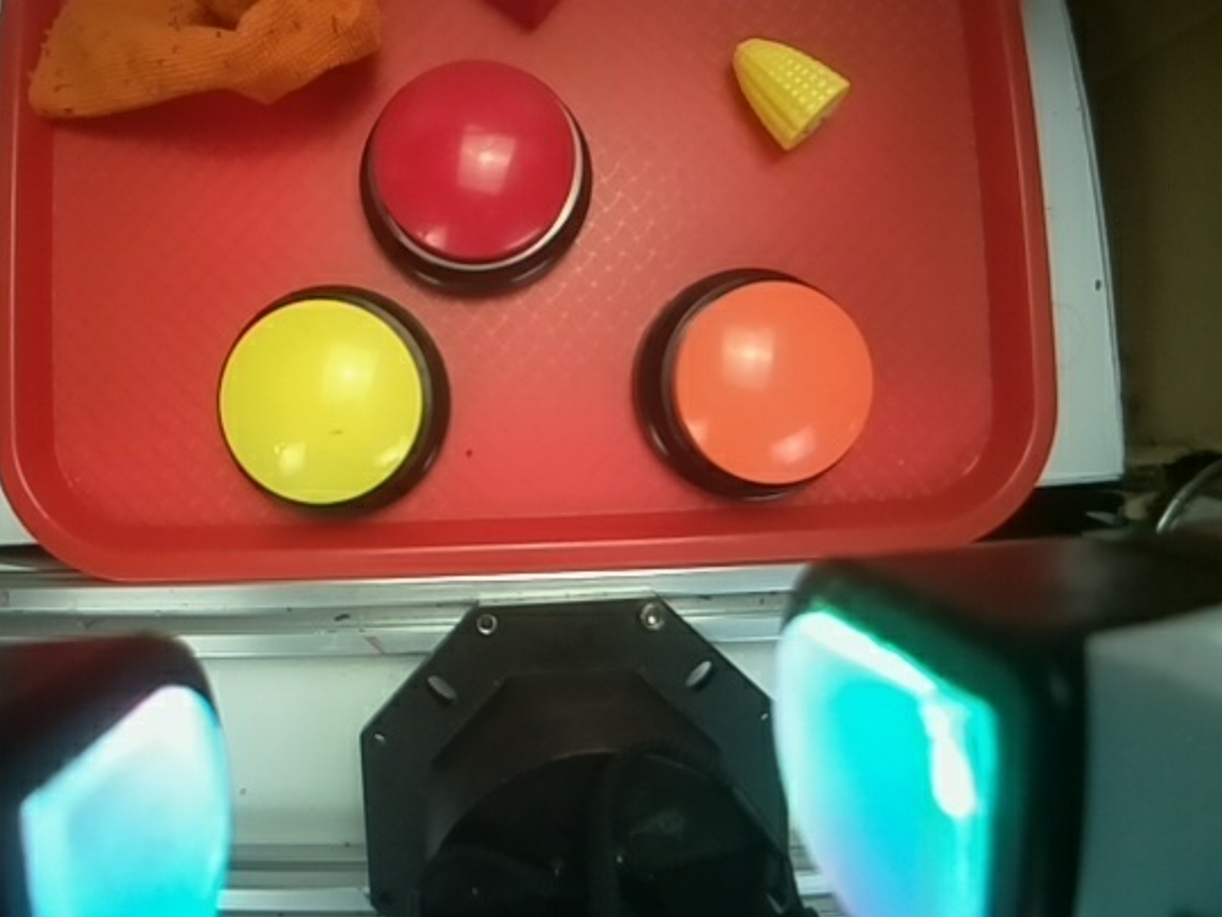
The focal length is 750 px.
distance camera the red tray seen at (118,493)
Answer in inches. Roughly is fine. Around 11 inches.
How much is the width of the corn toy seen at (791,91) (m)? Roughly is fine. Around 0.03 metres.
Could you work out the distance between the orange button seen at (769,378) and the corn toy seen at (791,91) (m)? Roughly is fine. Around 0.11 metres.
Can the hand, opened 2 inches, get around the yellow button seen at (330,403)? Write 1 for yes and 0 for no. 0
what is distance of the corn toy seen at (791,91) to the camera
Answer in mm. Around 263 millimetres.
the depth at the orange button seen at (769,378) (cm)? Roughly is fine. Around 25 centimetres.
